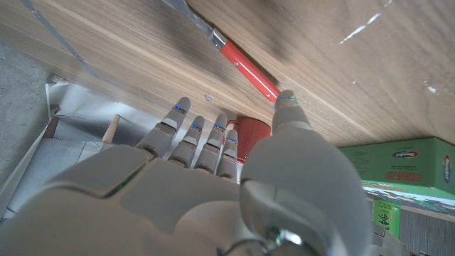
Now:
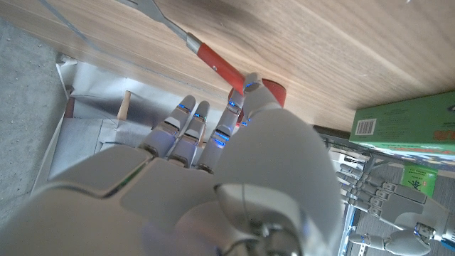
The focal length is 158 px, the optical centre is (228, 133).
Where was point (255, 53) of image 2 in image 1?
[247, 99]
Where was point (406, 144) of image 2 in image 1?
[367, 181]
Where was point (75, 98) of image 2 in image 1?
[60, 118]
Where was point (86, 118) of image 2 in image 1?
[67, 139]
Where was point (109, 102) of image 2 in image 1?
[96, 124]
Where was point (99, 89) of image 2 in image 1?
[87, 112]
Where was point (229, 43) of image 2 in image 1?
[226, 89]
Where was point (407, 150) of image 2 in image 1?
[369, 186]
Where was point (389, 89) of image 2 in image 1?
[351, 136]
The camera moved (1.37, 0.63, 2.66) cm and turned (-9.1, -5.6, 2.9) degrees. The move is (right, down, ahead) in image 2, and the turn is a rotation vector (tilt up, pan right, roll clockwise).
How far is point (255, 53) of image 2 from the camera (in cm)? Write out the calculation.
In image 1: (247, 99)
Lens distortion: small, but non-square pixels can throw off triangulation
Depth by eye ≈ 20.9 cm
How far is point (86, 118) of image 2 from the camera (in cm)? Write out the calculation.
In image 1: (67, 139)
Lens distortion: small
Corrected for the turn = (67, 139) rotated by (9.1, 5.6, -2.9) degrees = (95, 121)
Parallax in x = 95 - 86 = 9 px, too small to triangulate
Depth by eye ≈ 61.7 cm
